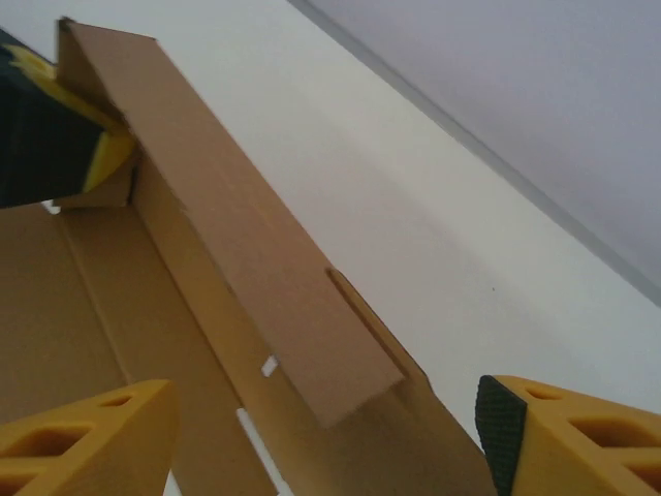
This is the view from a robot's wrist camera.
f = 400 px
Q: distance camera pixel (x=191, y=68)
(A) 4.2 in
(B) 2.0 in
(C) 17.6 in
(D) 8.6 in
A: (C) 17.6 in
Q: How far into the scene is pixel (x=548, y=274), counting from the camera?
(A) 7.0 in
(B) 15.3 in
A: (B) 15.3 in
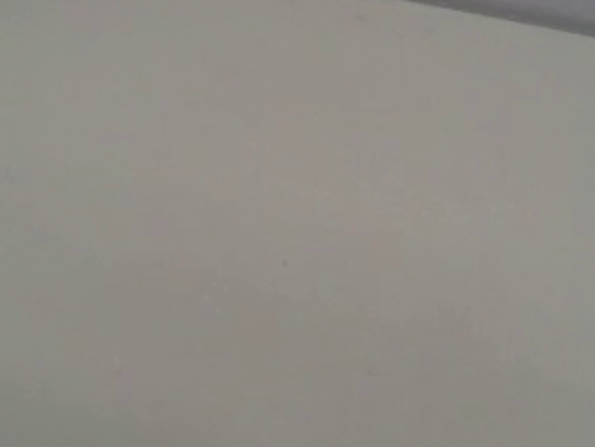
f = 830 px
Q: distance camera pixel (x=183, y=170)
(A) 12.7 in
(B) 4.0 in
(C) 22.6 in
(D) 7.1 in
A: (A) 12.7 in
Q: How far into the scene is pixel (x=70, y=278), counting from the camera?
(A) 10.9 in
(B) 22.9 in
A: (A) 10.9 in
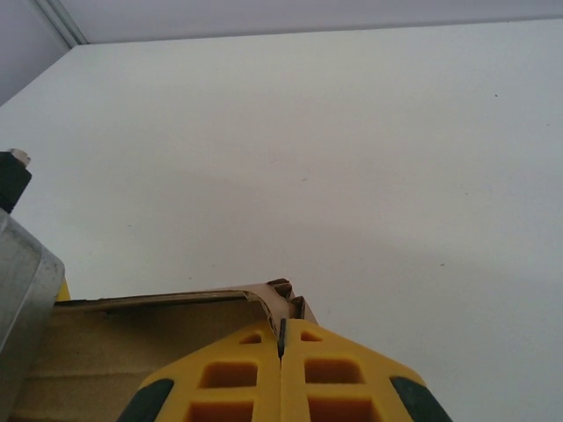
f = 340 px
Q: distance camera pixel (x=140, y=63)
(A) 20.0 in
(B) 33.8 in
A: (A) 20.0 in
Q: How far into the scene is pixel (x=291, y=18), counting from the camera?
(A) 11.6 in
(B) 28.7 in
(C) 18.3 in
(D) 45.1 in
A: (C) 18.3 in
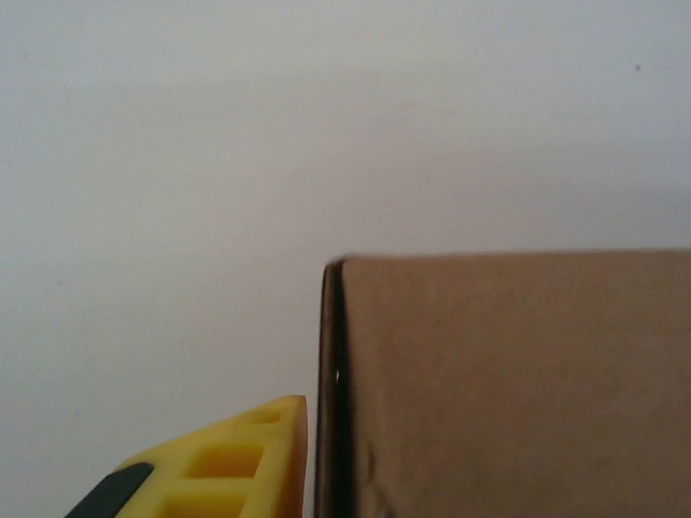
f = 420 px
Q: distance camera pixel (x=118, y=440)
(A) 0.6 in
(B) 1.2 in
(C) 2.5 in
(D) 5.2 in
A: (D) 5.2 in
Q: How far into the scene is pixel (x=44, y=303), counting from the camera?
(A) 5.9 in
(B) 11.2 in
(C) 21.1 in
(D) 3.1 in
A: (A) 5.9 in
